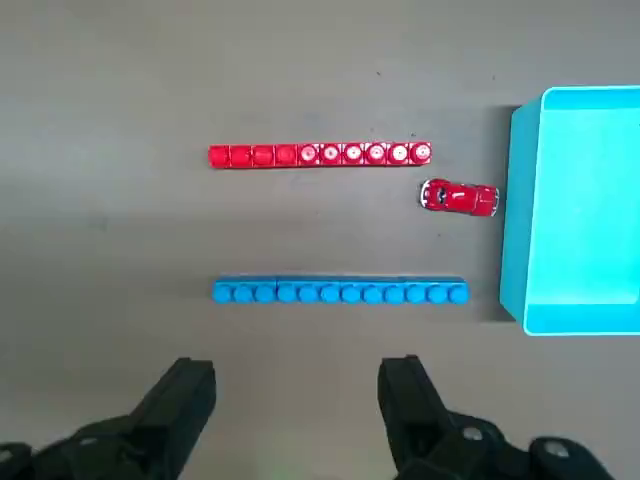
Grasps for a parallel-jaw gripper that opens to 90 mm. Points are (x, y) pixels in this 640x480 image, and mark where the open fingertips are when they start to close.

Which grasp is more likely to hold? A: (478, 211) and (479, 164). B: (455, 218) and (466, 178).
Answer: B

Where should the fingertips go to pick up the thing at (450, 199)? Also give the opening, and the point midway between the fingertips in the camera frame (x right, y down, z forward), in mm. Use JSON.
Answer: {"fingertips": [[454, 219], [463, 177]], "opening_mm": 63, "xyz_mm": [204, -68, 579]}

